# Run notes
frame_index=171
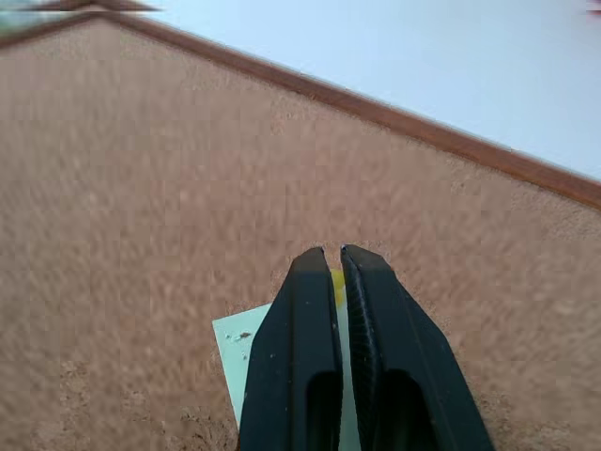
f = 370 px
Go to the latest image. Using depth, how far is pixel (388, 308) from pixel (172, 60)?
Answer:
21.2 cm
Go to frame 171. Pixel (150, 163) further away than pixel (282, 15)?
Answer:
nope
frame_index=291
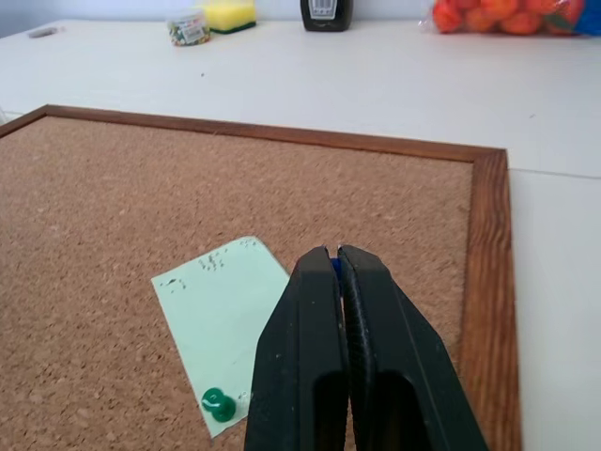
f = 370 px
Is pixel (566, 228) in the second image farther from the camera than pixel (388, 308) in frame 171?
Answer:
yep
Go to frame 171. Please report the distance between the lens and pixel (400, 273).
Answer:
12.8 cm
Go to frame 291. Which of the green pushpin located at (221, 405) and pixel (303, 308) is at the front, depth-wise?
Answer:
pixel (303, 308)
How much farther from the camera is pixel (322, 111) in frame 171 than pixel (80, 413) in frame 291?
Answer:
7.7 cm
